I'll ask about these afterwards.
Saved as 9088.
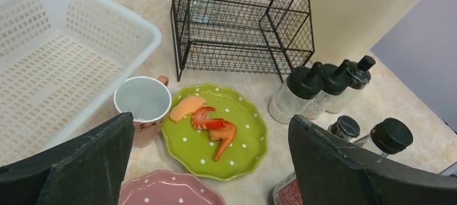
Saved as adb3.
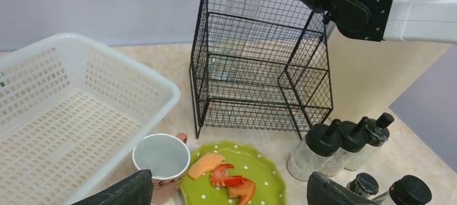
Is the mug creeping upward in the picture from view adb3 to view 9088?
yes
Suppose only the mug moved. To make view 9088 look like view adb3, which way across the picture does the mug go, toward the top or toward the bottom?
toward the bottom
